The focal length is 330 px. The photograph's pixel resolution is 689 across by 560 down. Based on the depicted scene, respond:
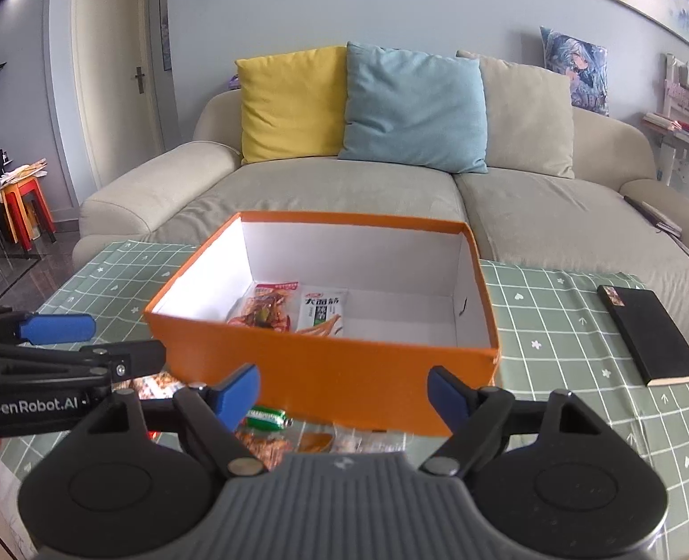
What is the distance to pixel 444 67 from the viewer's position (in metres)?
0.84

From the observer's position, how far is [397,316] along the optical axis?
1.340 feet

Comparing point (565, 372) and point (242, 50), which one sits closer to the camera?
point (565, 372)

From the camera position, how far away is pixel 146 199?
0.75 m

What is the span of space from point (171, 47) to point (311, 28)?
28.11 inches

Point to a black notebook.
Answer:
[648,336]

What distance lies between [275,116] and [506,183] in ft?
2.44

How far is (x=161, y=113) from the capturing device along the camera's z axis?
7.592 feet

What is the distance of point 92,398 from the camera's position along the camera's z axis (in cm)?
9.3

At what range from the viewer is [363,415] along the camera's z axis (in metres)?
0.27

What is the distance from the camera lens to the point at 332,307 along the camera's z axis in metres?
0.41

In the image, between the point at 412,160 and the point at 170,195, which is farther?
the point at 412,160

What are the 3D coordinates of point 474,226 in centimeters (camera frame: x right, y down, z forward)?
(26.8, -11.1, 64.6)

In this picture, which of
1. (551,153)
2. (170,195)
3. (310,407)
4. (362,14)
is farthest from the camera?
(362,14)

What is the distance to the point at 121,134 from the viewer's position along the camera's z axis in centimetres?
200.4

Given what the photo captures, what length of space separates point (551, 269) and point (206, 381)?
53.8 centimetres

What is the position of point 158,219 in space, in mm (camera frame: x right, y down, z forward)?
(-472, -158, 745)

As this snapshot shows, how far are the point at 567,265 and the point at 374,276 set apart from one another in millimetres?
383
